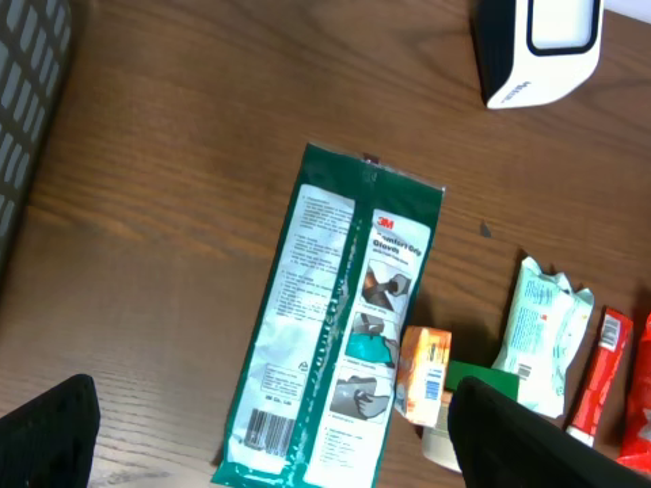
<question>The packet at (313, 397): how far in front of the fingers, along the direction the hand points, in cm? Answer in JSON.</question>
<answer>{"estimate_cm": 20}</answer>
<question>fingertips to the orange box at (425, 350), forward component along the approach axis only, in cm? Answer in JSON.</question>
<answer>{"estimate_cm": 21}</answer>
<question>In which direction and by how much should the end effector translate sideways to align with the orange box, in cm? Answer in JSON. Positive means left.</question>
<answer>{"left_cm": -12}</answer>
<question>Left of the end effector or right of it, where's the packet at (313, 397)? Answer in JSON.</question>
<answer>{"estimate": "right"}</answer>
